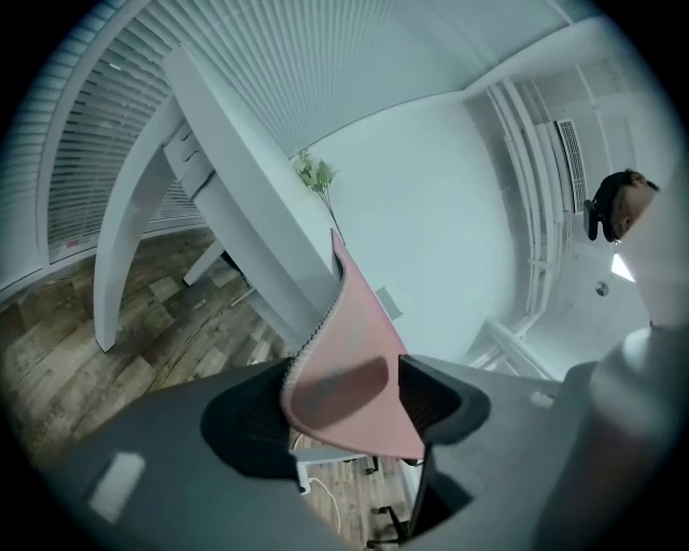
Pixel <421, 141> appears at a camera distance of 3.6 ft.
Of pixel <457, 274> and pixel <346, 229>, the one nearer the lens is pixel <346, 229>.
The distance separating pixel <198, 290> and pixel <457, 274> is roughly 7.1 ft.
